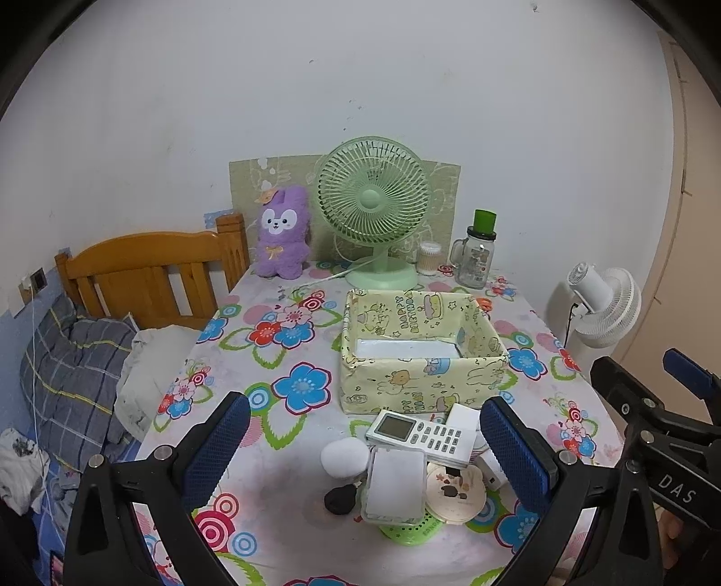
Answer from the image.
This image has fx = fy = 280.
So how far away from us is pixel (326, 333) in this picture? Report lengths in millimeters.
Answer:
Its depth is about 474 mm.
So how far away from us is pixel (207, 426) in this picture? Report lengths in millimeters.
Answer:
Its depth is about 80 mm.
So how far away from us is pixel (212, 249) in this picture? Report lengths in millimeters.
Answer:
Its depth is about 657 mm.
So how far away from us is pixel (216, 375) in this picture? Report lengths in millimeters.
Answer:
Its depth is about 374 mm.
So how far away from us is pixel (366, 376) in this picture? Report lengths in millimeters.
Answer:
Its depth is about 285 mm.
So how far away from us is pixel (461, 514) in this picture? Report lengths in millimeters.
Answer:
Its depth is about 208 mm.
